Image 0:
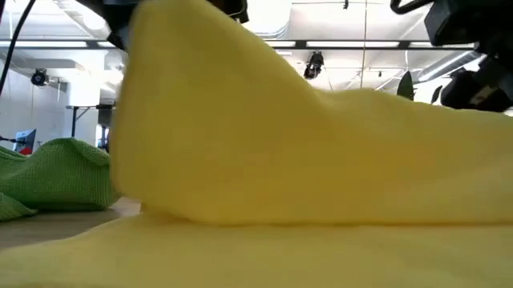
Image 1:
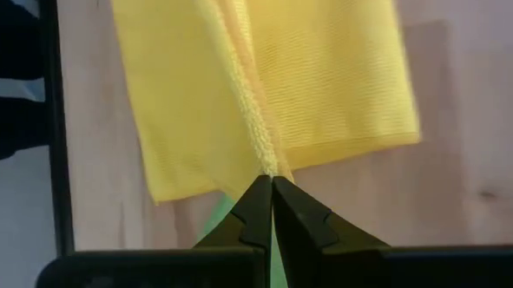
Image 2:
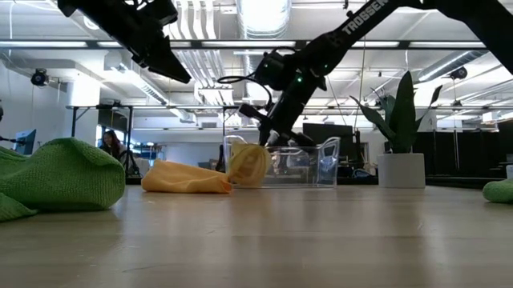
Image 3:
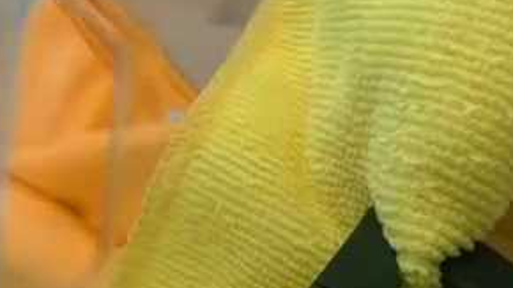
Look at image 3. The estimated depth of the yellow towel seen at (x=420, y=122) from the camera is 8 cm.
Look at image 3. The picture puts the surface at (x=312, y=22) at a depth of 12 cm.
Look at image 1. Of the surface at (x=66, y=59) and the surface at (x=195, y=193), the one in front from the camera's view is the surface at (x=195, y=193).
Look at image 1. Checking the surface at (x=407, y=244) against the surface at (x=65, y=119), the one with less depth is the surface at (x=407, y=244).
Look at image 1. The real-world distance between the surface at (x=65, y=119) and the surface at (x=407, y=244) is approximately 26 cm.
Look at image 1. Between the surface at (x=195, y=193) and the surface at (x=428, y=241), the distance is 14 cm.
